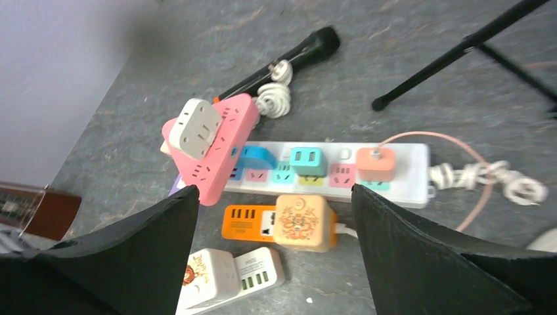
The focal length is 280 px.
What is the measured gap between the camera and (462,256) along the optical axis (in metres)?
0.062

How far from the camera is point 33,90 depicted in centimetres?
63.0

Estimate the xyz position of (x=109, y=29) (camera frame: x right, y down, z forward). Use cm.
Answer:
(-44.1, -33.9, 73.8)

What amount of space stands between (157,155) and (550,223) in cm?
59.0

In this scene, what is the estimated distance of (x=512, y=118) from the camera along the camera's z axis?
0.357m

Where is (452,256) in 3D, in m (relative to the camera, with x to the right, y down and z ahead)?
(0.040, 0.023, 0.065)

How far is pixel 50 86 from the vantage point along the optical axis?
25.79 inches

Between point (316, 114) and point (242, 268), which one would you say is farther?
point (316, 114)

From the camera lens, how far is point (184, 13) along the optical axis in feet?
2.340

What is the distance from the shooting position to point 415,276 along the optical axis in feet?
0.267

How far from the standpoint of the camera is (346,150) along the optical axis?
38.6 cm

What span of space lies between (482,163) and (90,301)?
380 millimetres

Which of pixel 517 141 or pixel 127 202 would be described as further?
pixel 127 202

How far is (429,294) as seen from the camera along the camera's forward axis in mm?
74

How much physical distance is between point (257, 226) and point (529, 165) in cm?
33.9

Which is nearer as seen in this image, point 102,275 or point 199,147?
point 102,275

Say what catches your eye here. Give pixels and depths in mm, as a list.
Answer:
- long white strip (410, 172): 345 mm
- tan cube (303, 222): 307 mm
- teal plug (307, 161): 350 mm
- orange strip (246, 222): 397 mm
- salmon plug (375, 165): 322 mm

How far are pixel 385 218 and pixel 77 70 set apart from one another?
83.4 centimetres
